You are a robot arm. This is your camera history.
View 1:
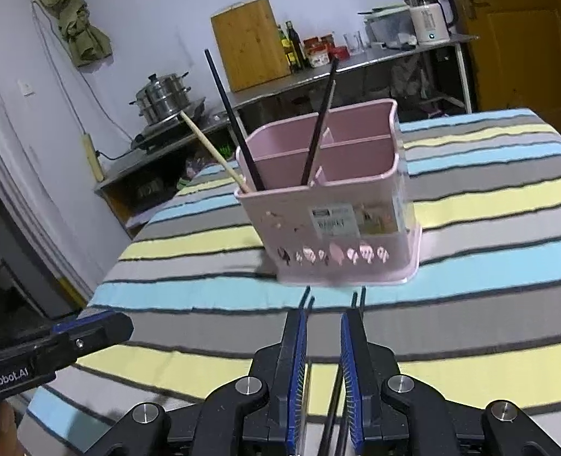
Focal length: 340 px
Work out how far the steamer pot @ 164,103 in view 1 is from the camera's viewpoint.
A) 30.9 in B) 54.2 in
B) 54.2 in
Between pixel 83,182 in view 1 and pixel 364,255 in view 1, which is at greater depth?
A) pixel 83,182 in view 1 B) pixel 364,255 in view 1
A) pixel 83,182 in view 1
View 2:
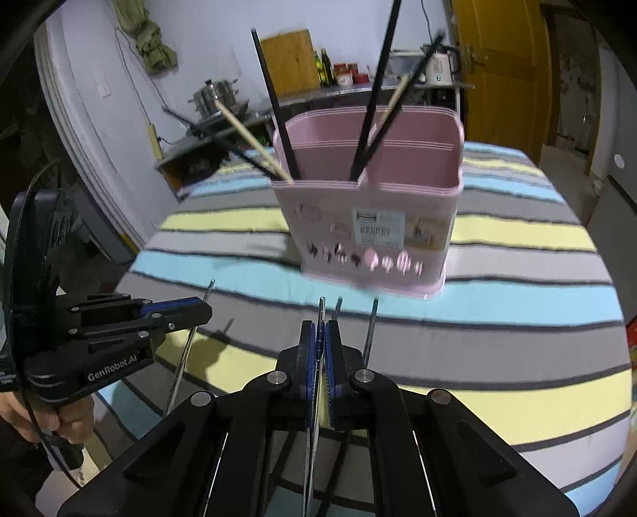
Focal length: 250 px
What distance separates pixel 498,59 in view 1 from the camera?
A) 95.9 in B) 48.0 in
B) 48.0 in
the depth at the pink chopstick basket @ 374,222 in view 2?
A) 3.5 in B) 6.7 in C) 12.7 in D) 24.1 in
B) 6.7 in
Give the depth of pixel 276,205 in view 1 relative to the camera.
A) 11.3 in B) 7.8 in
A) 11.3 in
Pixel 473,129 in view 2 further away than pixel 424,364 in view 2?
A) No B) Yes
B) Yes
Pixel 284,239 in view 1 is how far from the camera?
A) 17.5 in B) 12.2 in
B) 12.2 in
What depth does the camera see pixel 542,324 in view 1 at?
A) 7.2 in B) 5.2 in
A) 7.2 in
